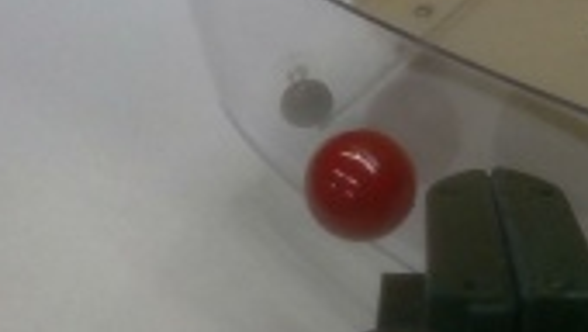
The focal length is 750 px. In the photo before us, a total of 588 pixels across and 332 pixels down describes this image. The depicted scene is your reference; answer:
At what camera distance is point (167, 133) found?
0.691 feet

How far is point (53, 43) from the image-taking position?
24.2 centimetres

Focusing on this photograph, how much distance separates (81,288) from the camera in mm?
182

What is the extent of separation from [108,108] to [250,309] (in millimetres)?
80

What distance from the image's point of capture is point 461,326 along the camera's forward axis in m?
0.071

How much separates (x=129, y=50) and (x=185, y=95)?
2.8cm

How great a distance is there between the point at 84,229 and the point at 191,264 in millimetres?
30

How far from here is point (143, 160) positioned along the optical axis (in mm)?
205

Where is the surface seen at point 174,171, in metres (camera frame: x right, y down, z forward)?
(-0.030, 0.001, 0.201)

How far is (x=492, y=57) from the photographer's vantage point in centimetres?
18.6

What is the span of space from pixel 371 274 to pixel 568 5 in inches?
3.62

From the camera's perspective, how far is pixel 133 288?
179 mm

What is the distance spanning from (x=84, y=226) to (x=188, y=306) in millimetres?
37

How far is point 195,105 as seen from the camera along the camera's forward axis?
0.216 metres

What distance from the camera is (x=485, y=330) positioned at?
0.069 meters

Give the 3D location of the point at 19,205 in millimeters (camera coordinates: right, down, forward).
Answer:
(-67, 10, 201)

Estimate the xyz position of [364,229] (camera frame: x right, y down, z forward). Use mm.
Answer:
(10, 8, 99)

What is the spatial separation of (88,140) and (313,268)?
0.250 feet
